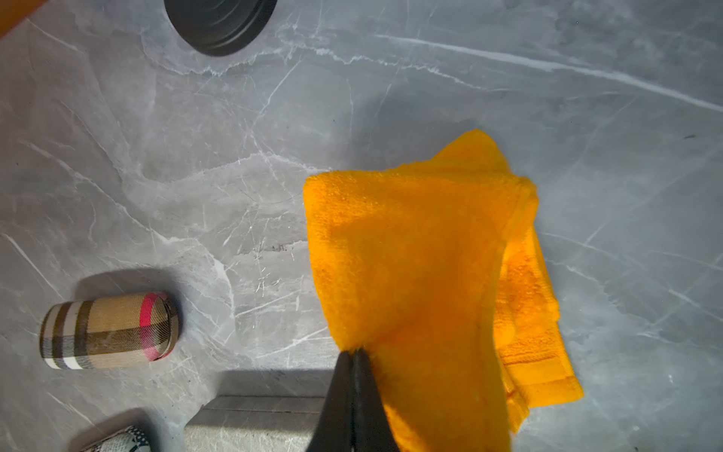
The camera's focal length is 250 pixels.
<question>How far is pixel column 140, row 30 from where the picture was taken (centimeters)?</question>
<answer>26.0 cm</answer>
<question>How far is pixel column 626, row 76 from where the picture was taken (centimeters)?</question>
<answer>15.3 cm</answer>
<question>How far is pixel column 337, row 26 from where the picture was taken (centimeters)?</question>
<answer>20.2 cm</answer>
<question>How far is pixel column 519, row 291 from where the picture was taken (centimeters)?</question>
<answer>16.3 cm</answer>
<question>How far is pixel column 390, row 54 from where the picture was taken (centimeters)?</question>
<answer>19.1 cm</answer>
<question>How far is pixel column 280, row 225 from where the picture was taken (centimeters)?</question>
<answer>21.9 cm</answer>
